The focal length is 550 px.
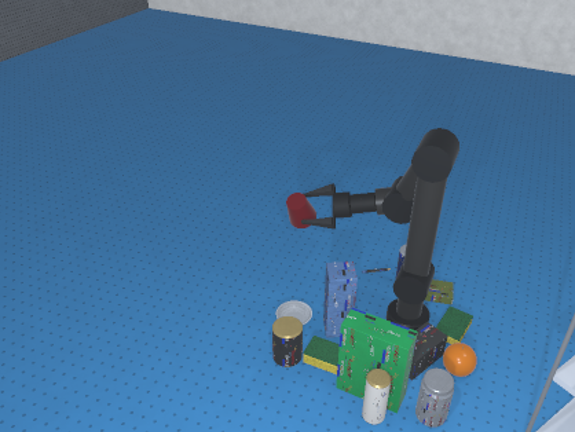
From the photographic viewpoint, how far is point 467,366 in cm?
127.8

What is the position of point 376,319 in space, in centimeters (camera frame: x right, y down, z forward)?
(19.7, 23.0, 119.1)

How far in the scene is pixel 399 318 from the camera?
1.441 meters

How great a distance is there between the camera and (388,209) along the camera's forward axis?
1350 mm

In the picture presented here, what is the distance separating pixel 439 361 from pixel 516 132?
59.42 inches

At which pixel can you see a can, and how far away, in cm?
[376, 395], 115.6 cm

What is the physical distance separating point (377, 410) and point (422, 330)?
0.262m

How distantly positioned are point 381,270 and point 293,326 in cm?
44.1

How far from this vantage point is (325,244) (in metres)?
1.770

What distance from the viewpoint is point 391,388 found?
3.953ft

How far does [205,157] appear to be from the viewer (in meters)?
2.248

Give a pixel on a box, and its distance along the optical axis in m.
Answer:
[440,292], 1.537 m

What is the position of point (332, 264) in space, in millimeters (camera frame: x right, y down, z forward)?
(114, 124, 1368)

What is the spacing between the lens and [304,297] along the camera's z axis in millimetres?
1563

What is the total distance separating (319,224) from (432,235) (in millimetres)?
288

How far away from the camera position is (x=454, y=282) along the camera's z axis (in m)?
1.610
